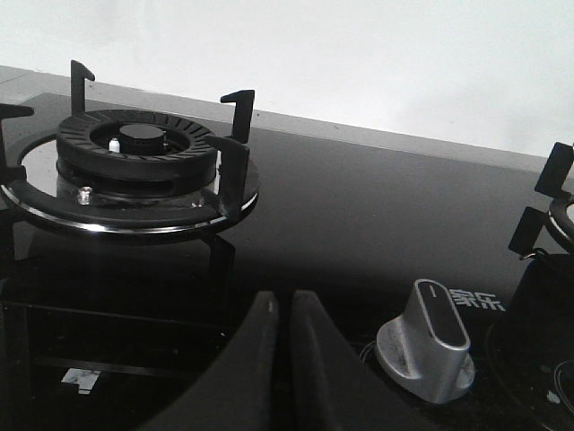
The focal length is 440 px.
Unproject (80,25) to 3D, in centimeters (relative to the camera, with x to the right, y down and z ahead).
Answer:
(-25.0, -20.7, 53.9)

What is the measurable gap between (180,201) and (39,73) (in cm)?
39.3

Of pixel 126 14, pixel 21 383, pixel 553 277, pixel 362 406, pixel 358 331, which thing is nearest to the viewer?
pixel 362 406

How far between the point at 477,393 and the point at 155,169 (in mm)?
214

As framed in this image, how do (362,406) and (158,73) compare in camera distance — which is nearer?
(362,406)

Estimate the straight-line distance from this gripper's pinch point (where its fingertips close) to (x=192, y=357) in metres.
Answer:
0.09

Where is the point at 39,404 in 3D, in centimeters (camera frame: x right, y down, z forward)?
(-8.8, 7.3, 15.8)

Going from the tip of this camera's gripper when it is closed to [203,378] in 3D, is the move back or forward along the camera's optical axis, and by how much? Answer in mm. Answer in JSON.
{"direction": "back", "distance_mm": 42}

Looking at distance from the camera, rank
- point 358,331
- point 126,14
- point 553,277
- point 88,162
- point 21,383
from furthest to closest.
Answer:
point 126,14, point 553,277, point 88,162, point 358,331, point 21,383

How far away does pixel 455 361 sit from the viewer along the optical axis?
16.3 cm

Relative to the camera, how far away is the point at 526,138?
60.6 cm

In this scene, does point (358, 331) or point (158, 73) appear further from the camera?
point (158, 73)

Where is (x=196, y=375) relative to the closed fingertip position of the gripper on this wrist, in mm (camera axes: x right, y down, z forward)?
(-36, 39, 63)

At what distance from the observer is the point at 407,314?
190 millimetres

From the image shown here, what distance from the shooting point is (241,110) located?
38.4 cm

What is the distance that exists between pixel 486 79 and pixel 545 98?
8.5 cm

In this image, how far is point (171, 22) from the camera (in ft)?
1.76

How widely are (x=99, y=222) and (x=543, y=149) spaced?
0.59 metres

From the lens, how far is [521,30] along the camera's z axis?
546 mm

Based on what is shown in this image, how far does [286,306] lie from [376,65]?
419mm

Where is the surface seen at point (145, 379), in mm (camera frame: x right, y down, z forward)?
(-55, 71, 174)

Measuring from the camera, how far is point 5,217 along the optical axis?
258mm

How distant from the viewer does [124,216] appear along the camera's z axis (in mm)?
259

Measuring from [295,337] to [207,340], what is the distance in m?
0.11

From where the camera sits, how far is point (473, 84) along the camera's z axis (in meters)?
0.57

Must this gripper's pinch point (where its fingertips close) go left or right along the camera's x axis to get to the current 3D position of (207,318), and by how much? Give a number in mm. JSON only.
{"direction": "left", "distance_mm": 38}

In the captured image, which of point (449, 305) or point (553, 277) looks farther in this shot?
point (553, 277)
